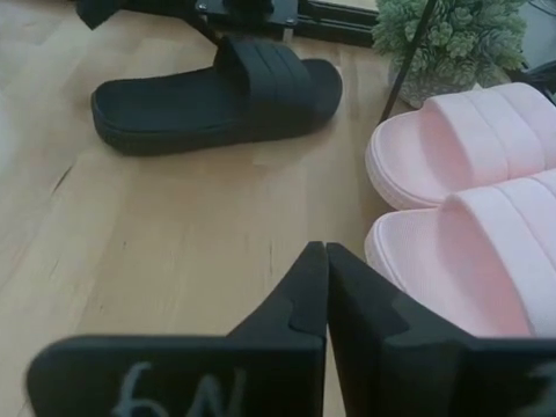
### Where along the depth axis is the point at (414,150), counting from the camera?
(A) 10.3 inches (B) 5.8 inches (C) 18.3 inches (D) 3.2 inches
A

### Is it the point at (525,304) or the point at (15,315) that's closer to the camera?
(A) the point at (15,315) (B) the point at (525,304)
B

### Pick the farther one: the point at (439,178) or the point at (33,104).
(A) the point at (33,104) (B) the point at (439,178)
A

### When you look at this picture and think about how far things are from the camera, which would you say is nearer, the point at (304,77) or the point at (351,73)?
(A) the point at (304,77) (B) the point at (351,73)
A

### Distance between the point at (439,178) and the point at (15,315) please
(A) 1.8 inches (B) 10.9 inches (C) 6.0 inches (D) 3.3 inches
B

